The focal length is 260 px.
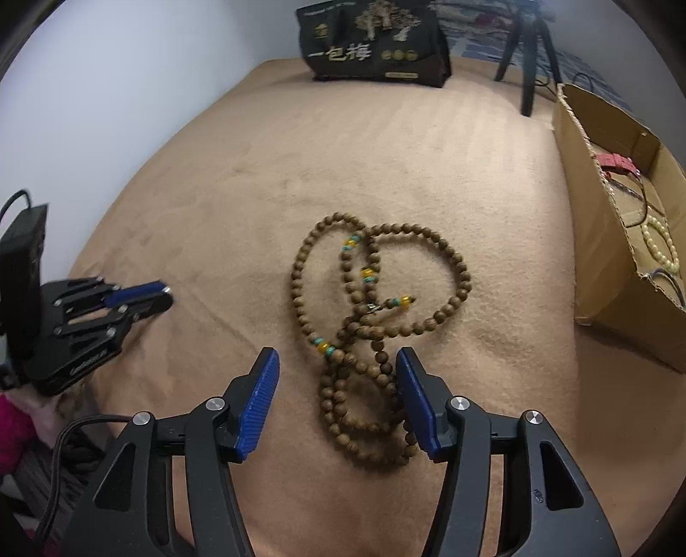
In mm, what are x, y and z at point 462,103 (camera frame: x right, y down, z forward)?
(150, -218, 235)

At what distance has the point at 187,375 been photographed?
158mm

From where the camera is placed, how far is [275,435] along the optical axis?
0.127 meters

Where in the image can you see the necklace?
[377, 300]

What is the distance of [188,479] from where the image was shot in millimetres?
43

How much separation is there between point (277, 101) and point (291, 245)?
312 mm

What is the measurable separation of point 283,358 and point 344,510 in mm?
95

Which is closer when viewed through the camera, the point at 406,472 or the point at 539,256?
the point at 406,472

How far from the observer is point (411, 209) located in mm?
173

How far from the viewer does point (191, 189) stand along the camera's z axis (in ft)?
0.883

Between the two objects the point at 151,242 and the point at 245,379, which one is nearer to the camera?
the point at 245,379

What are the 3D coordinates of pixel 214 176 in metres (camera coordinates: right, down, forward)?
(-0.144, -0.127, 0.266)

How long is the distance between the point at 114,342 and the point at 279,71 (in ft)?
2.011

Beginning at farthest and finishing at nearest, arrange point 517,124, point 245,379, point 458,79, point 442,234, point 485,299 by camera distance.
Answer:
1. point 458,79
2. point 517,124
3. point 442,234
4. point 485,299
5. point 245,379

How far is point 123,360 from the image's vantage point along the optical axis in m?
0.181

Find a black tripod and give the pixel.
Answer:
[530, 55]

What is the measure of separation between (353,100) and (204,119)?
320 millimetres

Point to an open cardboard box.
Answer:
[600,240]

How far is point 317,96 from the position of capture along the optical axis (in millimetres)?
313

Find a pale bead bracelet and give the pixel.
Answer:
(660, 244)

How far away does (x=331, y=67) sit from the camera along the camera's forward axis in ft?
1.053
